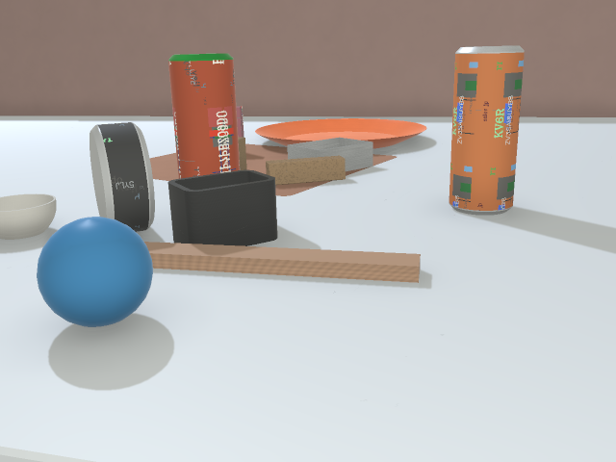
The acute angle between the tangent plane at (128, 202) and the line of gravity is 14°.
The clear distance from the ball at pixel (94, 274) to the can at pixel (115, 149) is 10.2 cm.
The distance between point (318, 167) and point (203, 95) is 18.6 cm.
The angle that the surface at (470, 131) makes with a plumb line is 0°.
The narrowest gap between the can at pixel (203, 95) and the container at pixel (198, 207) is 3.2 cm.
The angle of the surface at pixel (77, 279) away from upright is 13°.
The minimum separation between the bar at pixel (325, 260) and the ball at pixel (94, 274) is 5.5 cm.
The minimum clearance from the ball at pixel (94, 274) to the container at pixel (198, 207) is 8.2 cm.
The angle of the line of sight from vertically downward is 73°.
